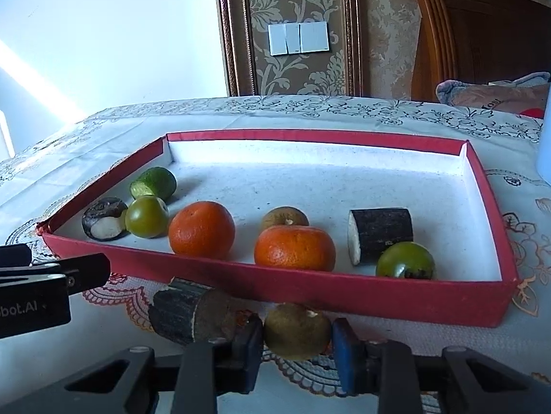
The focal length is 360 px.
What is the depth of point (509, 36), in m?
1.086
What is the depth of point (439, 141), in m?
0.300
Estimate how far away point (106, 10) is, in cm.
72.3
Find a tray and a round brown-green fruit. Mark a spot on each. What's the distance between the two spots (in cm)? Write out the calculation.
Tray: pixel (322, 172), depth ≈ 32.7 cm
Round brown-green fruit: pixel (405, 259), depth ≈ 17.7 cm
Gap across the image ≈ 7.8 cm
Depth gap = 32.7 − 17.7 = 15.0 cm
Straight-line distance = √(gap across the image² + depth gap²) = √(7.8² + 15.0²) = 16.9 cm
